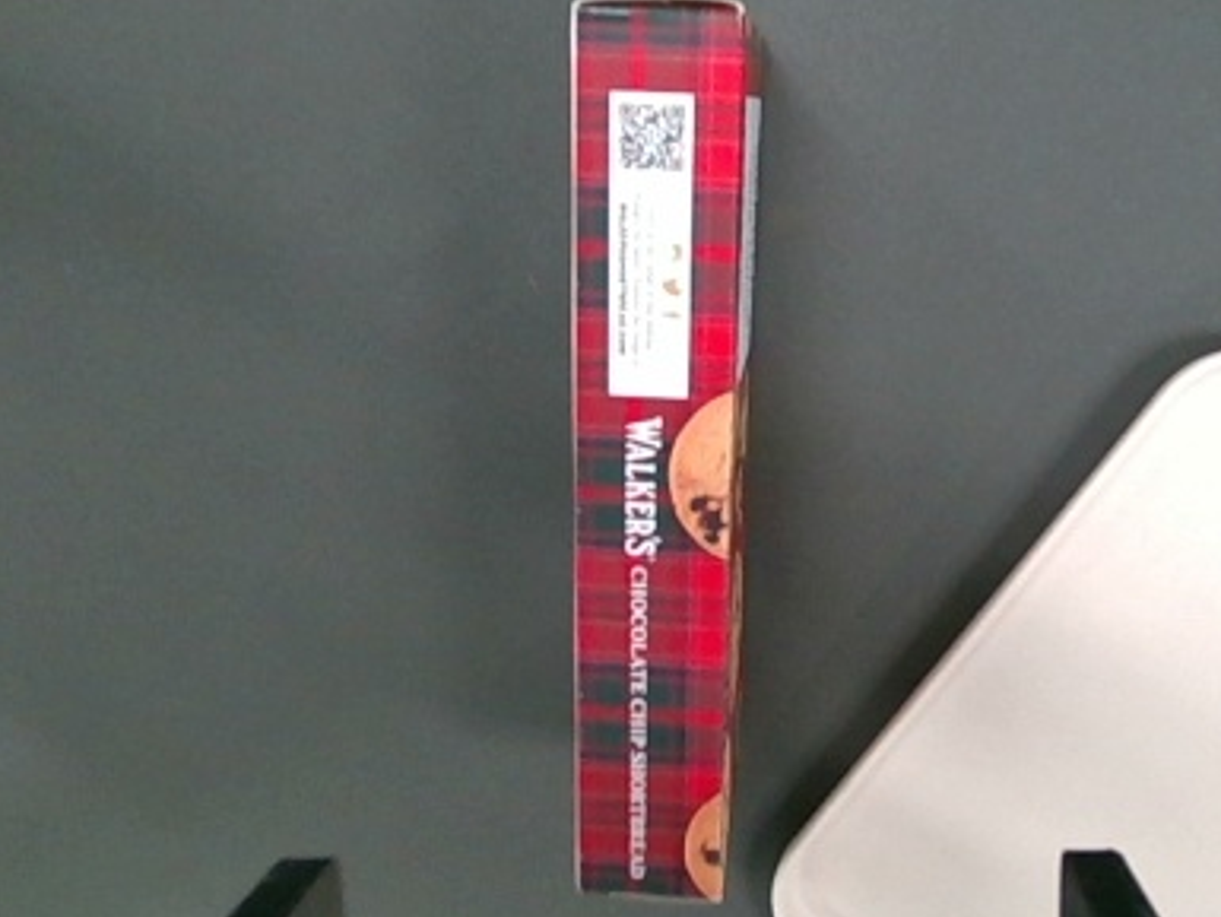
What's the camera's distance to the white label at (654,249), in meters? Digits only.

0.293

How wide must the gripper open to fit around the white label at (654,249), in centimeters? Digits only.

2.0

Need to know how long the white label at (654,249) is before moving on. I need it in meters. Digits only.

0.072

